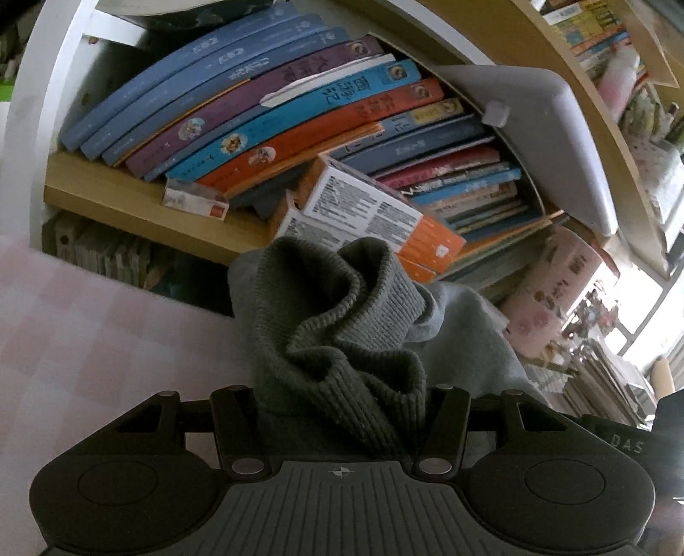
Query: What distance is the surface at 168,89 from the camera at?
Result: ~192 mm
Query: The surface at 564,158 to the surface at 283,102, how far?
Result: ~246 mm
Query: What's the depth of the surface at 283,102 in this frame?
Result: ~222 mm
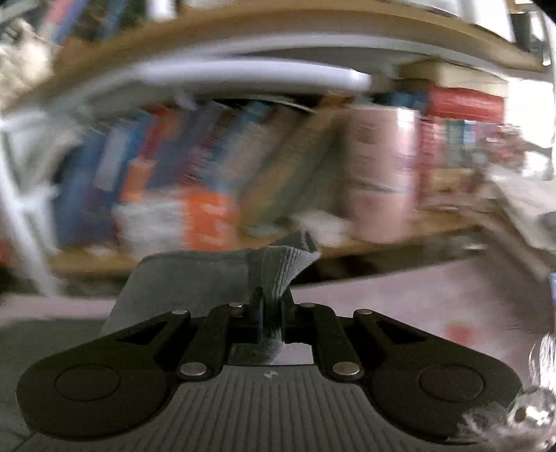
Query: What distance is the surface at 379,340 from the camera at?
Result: ~66 mm
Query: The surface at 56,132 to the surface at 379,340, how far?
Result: ~422 mm
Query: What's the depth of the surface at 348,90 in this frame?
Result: ~223 mm
